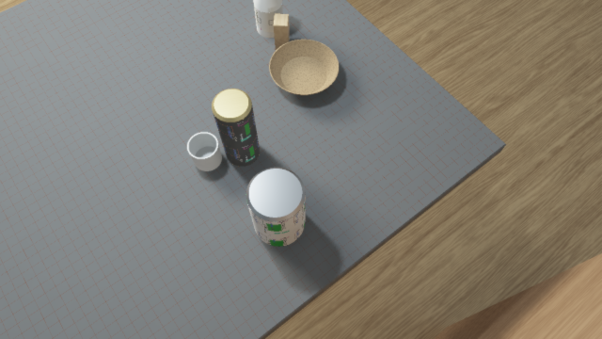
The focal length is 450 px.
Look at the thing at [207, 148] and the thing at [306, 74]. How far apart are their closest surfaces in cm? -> 13.7 cm
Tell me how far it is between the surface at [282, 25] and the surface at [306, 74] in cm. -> 8.8 cm
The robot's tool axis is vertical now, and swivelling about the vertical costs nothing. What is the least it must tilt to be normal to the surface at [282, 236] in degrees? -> 90°
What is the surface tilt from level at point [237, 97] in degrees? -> 0°
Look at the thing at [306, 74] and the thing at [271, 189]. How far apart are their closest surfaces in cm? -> 17.0 cm
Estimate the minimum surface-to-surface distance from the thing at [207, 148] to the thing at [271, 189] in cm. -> 9.5 cm
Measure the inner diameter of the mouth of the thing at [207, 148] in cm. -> 4.2 cm
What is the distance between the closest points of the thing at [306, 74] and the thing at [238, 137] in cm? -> 9.1 cm
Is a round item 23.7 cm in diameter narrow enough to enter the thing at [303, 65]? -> no
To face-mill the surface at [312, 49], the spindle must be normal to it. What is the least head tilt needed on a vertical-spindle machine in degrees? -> 52°
